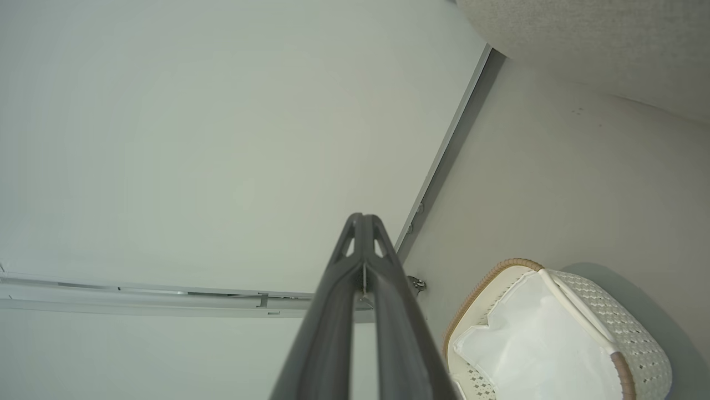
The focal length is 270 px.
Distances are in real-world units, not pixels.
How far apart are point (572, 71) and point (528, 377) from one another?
457 millimetres

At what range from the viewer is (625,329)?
0.975 feet

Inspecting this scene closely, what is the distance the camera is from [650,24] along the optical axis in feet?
0.494

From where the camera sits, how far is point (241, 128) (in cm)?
63.7

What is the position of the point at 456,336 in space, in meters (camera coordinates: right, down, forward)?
(0.191, 0.254, 0.500)

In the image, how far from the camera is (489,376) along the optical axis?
0.484 meters

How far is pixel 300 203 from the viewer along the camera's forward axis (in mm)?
775

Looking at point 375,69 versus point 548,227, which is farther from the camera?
point 375,69

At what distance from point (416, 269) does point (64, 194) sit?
100.0 centimetres

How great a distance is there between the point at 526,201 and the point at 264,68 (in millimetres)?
618

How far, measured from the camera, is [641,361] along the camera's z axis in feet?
0.864

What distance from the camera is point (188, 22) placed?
20.19 inches

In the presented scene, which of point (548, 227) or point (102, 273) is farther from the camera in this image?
point (102, 273)

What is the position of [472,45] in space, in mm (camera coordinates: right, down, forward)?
(271, -351, 609)

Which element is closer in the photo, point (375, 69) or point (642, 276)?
point (642, 276)

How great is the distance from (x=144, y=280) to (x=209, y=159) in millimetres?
494

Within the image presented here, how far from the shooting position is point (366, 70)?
0.609m

